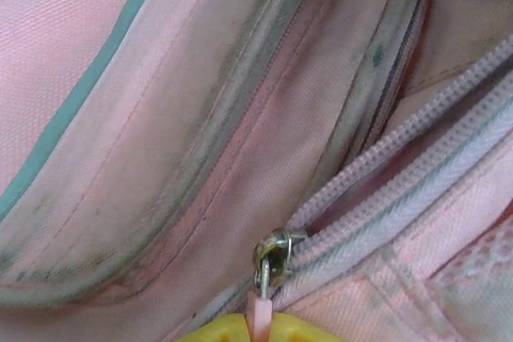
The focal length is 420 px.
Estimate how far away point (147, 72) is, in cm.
14.8
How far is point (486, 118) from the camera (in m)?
0.076
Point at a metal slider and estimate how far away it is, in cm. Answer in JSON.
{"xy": [275, 251], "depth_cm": 8.7}
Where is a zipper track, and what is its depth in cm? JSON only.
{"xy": [453, 146], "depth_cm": 7.7}
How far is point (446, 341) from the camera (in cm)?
8.5
